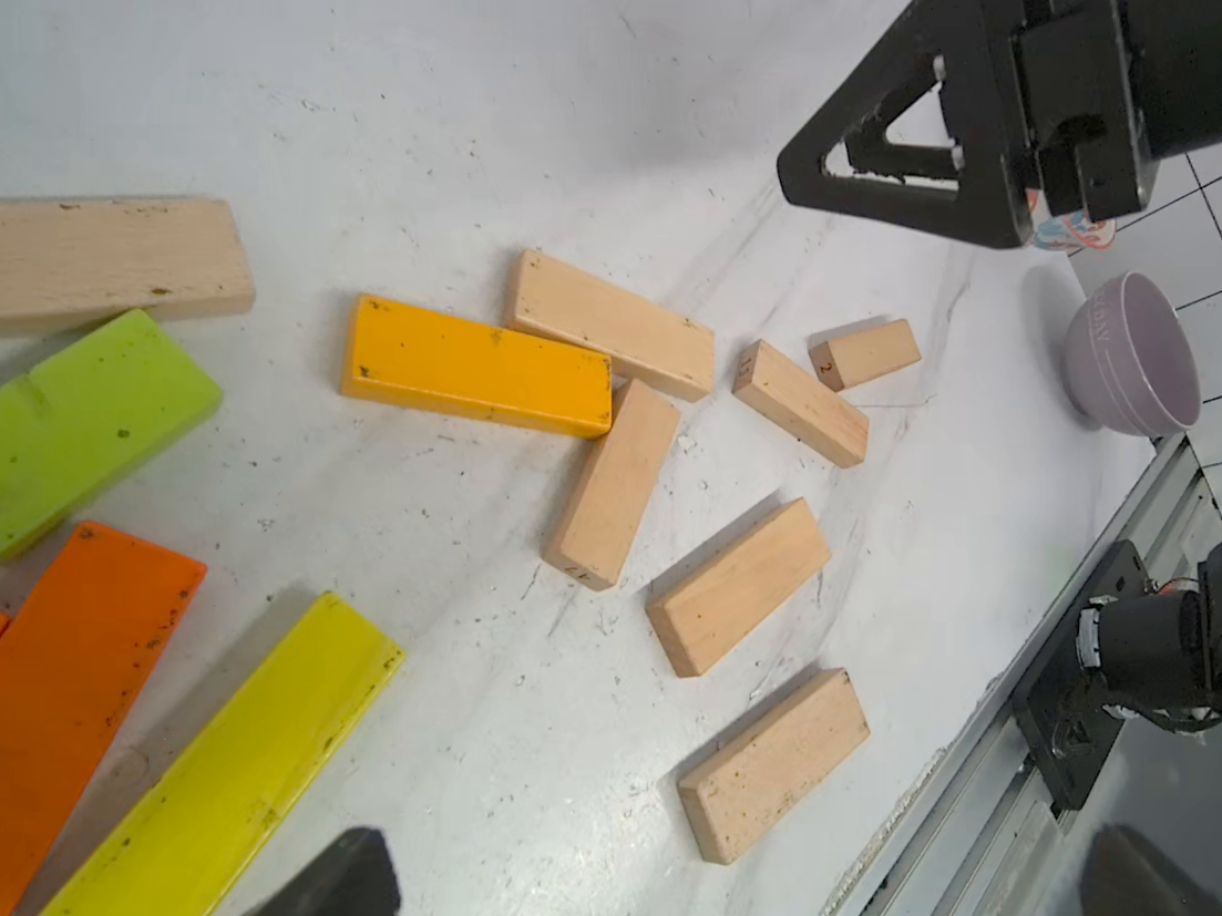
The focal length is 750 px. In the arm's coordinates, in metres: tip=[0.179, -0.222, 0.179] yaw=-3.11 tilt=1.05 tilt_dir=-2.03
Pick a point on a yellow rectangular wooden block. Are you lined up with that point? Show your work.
Yellow rectangular wooden block: at (219, 795)
Going straight down, the gripper lands at: (357, 815)
Error right in the image: about -0.036 m
Error up in the image: about 0.006 m
Image right, in the arm's axes = (cos(yaw), sin(yaw)) = (cos(-3.11), sin(-3.11)) = (-1.000, -0.032)
Image up, in the arm's axes = (-sin(yaw), cos(yaw)) = (0.032, -1.000)
Move = error right * image right + error up * image up = -0.036 * (-1.000, -0.032) + 0.006 * (0.032, -1.000) = (0.036, -0.005) m
Target = tip + move = (0.179, -0.222) + (0.036, -0.005) = (0.215, -0.227) m
Length of the move = sqrt(0.036^2 + (-0.005)^2) = 0.036 m
Lined up (within 0.02 m)? 0.036 >= 0.02, so no
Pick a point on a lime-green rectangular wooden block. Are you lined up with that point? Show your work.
Lime-green rectangular wooden block: at (53, 434)
Going straight down, the gripper lands at: (357, 815)
Error right in the image: about -0.087 m
Error up in the image: about 0.082 m
Image right, in the arm's axes = (cos(yaw), sin(yaw)) = (cos(-3.11), sin(-3.11)) = (-1.000, -0.032)
Image up, in the arm's axes = (-sin(yaw), cos(yaw)) = (0.032, -1.000)
Move = error right * image right + error up * image up = -0.087 * (-1.000, -0.032) + 0.082 * (0.032, -1.000) = (0.090, -0.079) m
Target = tip + move = (0.179, -0.222) + (0.090, -0.079) = (0.269, -0.301) m
Length of the move = sqrt(0.090^2 + (-0.079)^2) = 0.120 m
Lined up (within 0.02 m)? 0.120 >= 0.02, so no
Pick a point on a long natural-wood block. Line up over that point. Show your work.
Long natural-wood block: at (7, 271)
Going straight down, the gripper lands at: (357, 815)
Error right in the image: about -0.106 m
Error up in the image: about 0.118 m
Image right, in the arm's axes = (cos(yaw), sin(yaw)) = (cos(-3.11), sin(-3.11)) = (-1.000, -0.032)
Image up, in the arm's axes = (-sin(yaw), cos(yaw)) = (0.032, -1.000)
Move = error right * image right + error up * image up = -0.106 * (-1.000, -0.032) + 0.118 * (0.032, -1.000) = (0.110, -0.115) m
Target = tip + move = (0.179, -0.222) + (0.110, -0.115) = (0.289, -0.337) m
Length of the move = sqrt(0.110^2 + (-0.115)^2) = 0.159 m
Lined up to begin with (within 0.02 m)? 0.159 >= 0.02, so no
